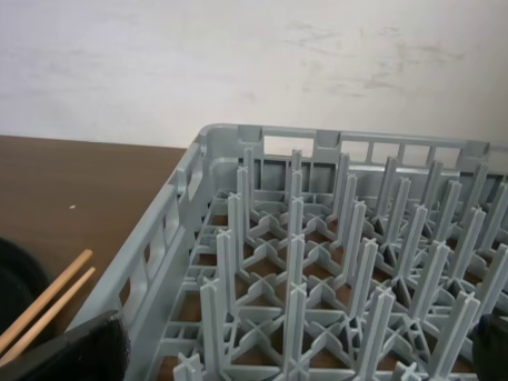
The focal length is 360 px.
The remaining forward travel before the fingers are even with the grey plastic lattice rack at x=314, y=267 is 23.0 cm.
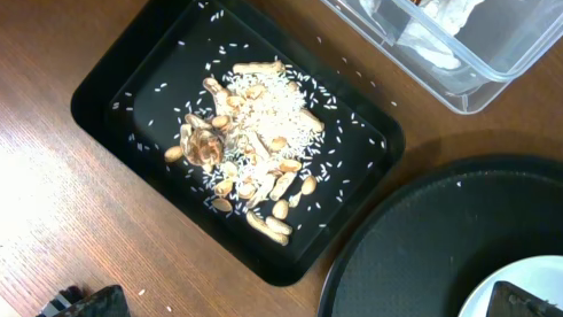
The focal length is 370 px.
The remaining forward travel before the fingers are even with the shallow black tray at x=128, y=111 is 29.6 cm.
